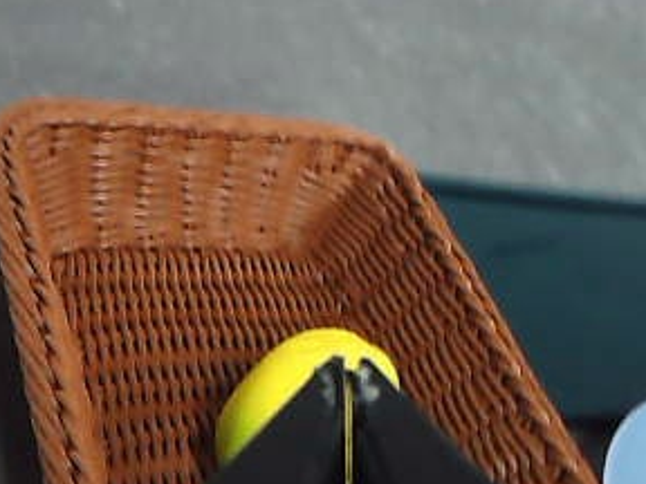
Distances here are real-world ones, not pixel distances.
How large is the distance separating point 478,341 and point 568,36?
1.493 ft

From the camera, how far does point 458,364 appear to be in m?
0.420

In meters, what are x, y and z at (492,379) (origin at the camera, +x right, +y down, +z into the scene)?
(0.068, 0.055, 0.408)

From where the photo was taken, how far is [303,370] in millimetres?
354

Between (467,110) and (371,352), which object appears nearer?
(371,352)

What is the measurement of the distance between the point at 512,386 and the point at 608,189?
0.965 feet

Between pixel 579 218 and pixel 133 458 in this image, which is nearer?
pixel 133 458

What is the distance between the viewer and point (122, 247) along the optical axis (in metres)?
0.434

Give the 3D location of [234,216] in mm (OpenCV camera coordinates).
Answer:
(-40, -12, 460)

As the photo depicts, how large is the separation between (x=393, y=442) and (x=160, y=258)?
34.1 cm

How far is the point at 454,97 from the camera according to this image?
0.660 m

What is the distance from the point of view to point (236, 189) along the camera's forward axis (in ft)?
1.488

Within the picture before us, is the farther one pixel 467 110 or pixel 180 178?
pixel 467 110

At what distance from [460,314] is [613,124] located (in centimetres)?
35.8

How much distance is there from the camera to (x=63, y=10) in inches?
21.75

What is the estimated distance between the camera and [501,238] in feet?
1.859

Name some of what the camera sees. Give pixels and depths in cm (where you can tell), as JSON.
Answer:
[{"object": "basket", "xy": [268, 323], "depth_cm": 43.8}, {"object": "lemon", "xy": [290, 391]}]

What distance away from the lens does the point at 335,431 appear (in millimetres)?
111
